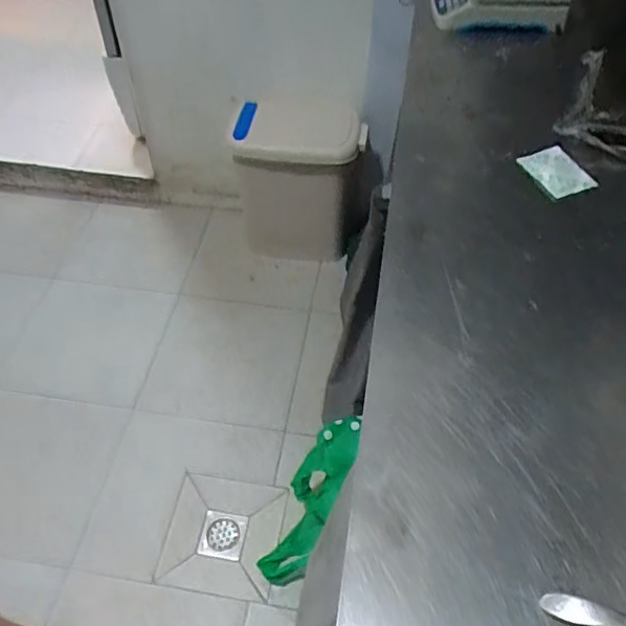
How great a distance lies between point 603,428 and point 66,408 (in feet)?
4.323

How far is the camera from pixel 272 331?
5.451 ft

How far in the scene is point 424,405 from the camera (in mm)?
558

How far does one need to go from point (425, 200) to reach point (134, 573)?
1004mm

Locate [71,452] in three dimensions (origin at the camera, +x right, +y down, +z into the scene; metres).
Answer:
(-0.603, 0.349, 1.468)

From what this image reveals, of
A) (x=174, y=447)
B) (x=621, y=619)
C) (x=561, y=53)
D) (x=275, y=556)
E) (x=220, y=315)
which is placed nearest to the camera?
(x=621, y=619)

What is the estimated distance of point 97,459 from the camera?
144.5 cm

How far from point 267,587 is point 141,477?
0.403 metres

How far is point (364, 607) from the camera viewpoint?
0.464 m

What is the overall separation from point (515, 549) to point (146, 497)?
1.061m

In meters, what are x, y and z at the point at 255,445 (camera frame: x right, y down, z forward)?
(-0.139, 0.323, 1.433)

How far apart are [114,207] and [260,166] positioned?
2.148ft

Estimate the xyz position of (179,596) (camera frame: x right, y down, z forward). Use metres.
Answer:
(-0.277, 0.589, 1.221)

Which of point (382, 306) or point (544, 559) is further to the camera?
point (382, 306)

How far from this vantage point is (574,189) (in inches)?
30.38

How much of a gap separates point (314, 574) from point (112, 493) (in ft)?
2.155

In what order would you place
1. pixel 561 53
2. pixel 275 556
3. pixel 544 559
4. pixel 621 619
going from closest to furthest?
pixel 621 619
pixel 544 559
pixel 561 53
pixel 275 556

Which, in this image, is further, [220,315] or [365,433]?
[220,315]

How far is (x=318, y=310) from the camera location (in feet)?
5.316

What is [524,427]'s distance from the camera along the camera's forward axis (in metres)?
0.561

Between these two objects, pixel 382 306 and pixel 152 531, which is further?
pixel 152 531

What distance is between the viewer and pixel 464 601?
470 mm

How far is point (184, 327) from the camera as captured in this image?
1.790m
